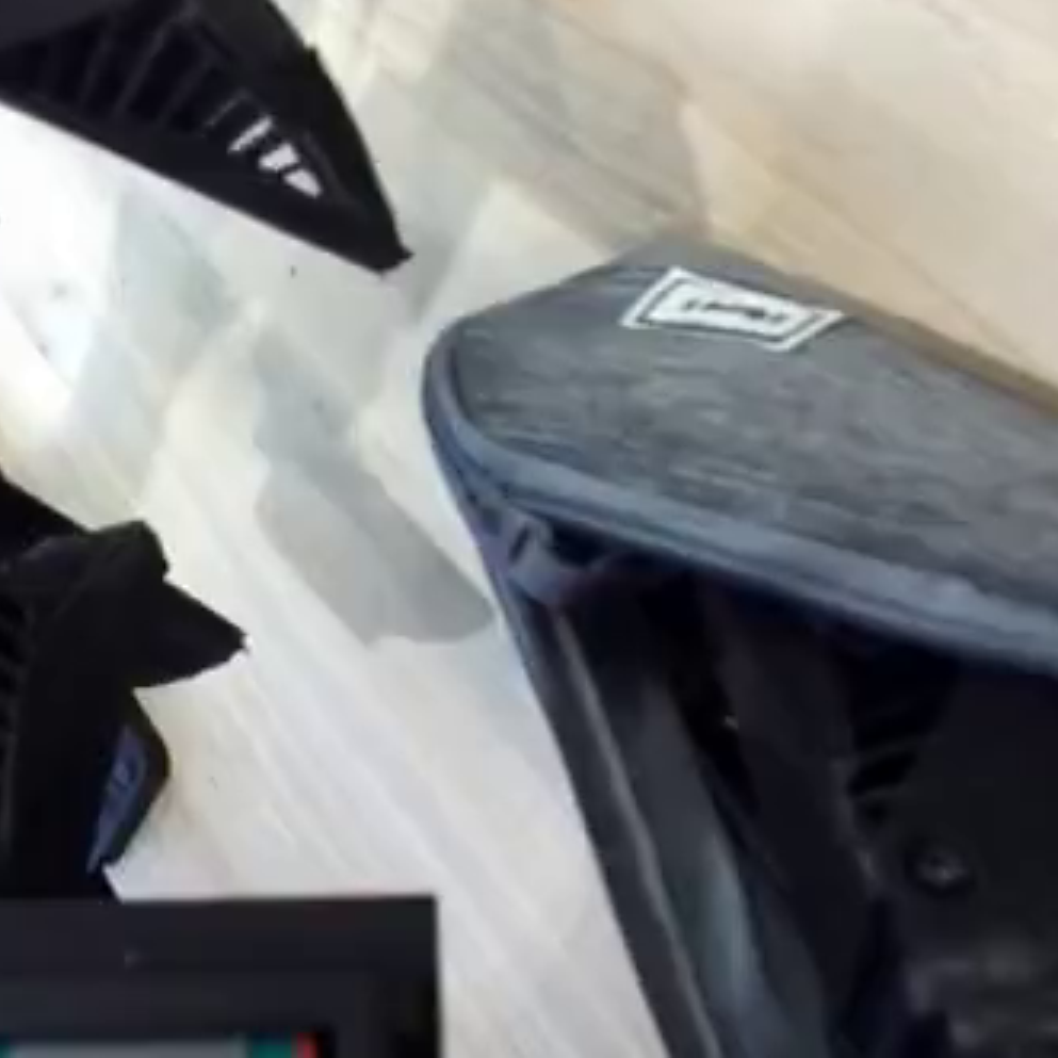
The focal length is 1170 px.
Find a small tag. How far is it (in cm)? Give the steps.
Pixel: (701, 305)
Edges: (644, 297), (828, 326)
Apparent span = sqrt((828 - 644)^2 + (326 - 297)^2) = 186 px
Actual span: about 3.7 cm
Depth = focal length * actual span / apparent span = 1170 * 3.7 / 186 = 23.3 cm
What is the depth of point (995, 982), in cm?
10.2
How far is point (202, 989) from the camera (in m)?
0.09
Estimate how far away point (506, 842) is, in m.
0.32
